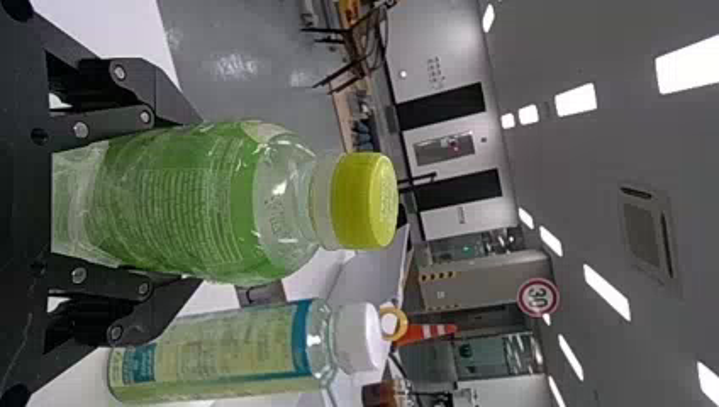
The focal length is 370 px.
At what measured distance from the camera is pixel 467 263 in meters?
8.092

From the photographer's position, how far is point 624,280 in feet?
13.301

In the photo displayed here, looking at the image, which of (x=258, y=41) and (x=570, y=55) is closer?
(x=258, y=41)

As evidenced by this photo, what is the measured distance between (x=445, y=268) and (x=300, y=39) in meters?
5.931

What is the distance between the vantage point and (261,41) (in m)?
2.962

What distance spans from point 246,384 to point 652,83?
3.705m

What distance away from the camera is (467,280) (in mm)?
7832

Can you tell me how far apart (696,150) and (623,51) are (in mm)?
1207

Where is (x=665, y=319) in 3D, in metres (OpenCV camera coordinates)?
(2.813, 1.084, 3.344)

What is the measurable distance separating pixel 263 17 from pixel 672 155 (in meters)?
3.430

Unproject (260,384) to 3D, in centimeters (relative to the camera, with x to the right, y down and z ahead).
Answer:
(-5.9, 10.8, 21.7)

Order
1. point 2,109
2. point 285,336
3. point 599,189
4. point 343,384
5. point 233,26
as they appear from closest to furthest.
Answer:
point 2,109
point 285,336
point 343,384
point 233,26
point 599,189

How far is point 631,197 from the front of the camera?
11.484 feet

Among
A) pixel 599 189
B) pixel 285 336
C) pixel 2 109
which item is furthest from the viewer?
pixel 599 189

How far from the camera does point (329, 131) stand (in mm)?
4042

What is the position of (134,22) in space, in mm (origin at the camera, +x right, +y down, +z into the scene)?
(-212, -169, 342)

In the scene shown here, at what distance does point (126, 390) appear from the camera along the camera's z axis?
236mm

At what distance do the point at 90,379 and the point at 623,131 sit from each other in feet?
14.006

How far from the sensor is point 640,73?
118.06 inches

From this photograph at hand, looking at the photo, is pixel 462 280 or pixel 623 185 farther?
pixel 462 280

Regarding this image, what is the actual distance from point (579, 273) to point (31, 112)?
21.889 ft

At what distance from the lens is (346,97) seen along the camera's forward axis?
15.512ft
